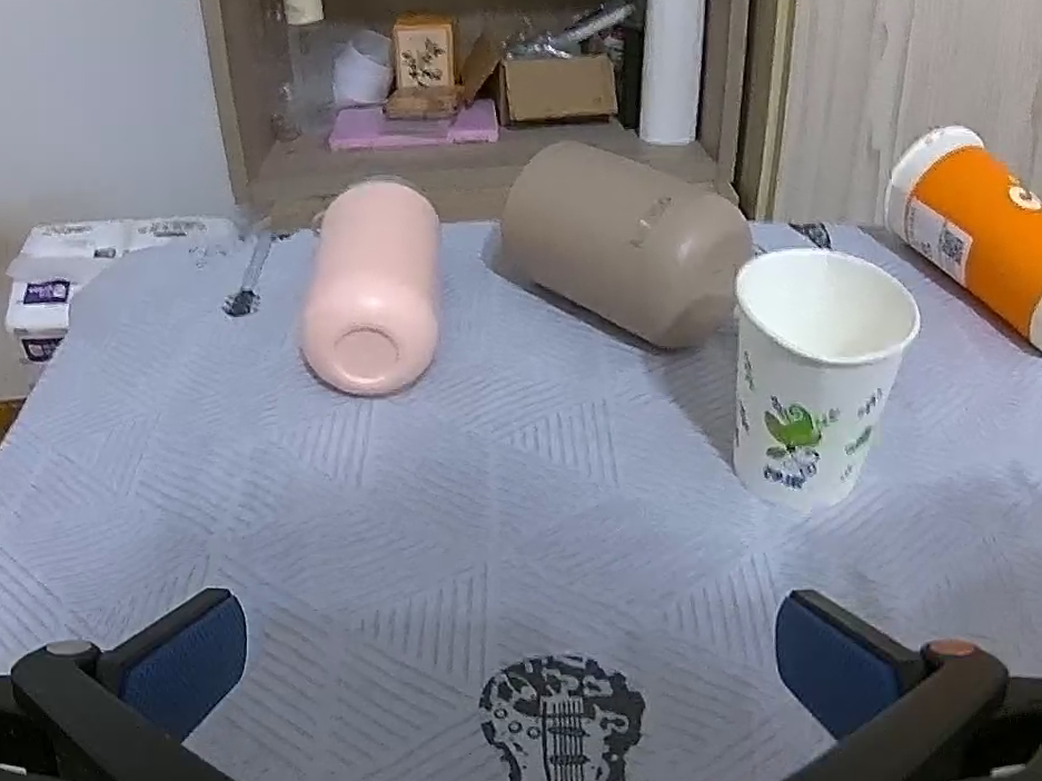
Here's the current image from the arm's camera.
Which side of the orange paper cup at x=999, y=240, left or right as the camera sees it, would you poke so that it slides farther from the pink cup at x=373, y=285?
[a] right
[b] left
[b] left

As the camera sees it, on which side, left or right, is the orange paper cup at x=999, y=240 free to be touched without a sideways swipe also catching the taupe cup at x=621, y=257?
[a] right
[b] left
[a] right

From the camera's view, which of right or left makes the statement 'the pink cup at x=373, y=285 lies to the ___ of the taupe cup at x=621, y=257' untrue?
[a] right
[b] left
[a] right

